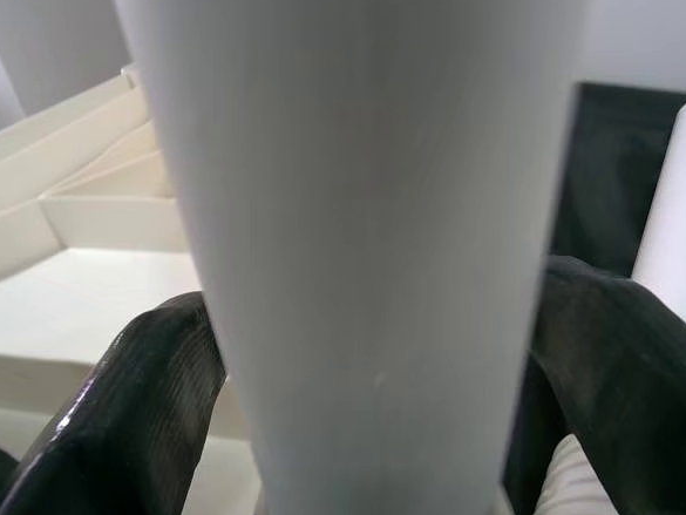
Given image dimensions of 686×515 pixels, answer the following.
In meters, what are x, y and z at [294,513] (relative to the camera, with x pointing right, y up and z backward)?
(-0.008, -0.040, -0.075)

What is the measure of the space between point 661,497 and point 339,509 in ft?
0.139

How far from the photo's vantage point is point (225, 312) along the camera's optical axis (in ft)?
0.222

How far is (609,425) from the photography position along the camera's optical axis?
0.068 m

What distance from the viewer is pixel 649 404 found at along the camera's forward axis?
0.062 m

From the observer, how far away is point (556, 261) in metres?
0.084

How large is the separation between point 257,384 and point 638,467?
0.053 metres

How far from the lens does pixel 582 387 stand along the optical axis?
73 millimetres

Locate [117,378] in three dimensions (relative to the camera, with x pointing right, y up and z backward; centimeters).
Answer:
(-2.9, -1.6, -6.1)

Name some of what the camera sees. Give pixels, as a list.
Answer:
- leg [357,209]

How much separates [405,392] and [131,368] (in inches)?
1.41

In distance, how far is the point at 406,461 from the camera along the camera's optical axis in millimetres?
66

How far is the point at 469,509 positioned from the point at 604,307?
39mm

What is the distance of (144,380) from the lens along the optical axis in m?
0.061

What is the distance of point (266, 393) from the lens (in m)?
0.069
